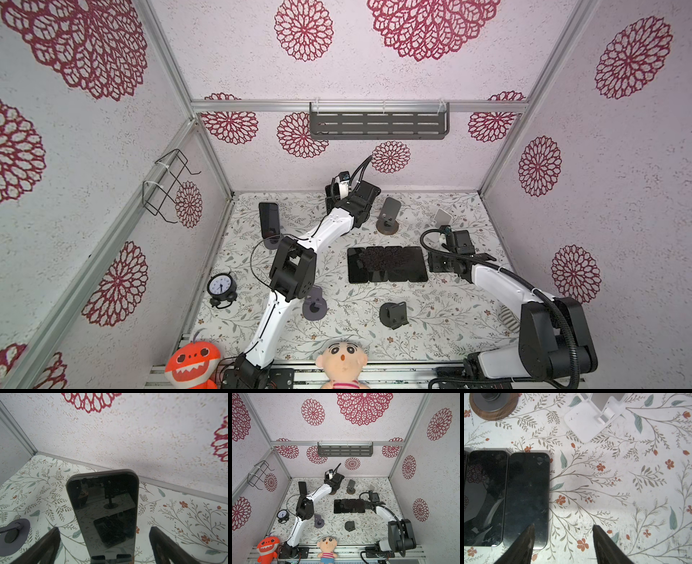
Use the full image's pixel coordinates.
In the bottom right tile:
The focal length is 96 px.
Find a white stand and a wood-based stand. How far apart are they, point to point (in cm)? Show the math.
White stand: pixel (587, 422), depth: about 17.8 cm
Wood-based stand: pixel (492, 406), depth: about 18.0 cm
Difference across the image: about 18.1 cm
Depth difference = 18.0 - 17.8 = 0.2 cm
Distance = sqrt(difference across the image^2 + depth difference^2) = sqrt(18.1^2 + 0.2^2) = 18.1 cm
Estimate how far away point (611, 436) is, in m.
0.183
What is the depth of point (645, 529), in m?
0.161
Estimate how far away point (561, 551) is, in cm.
15.5
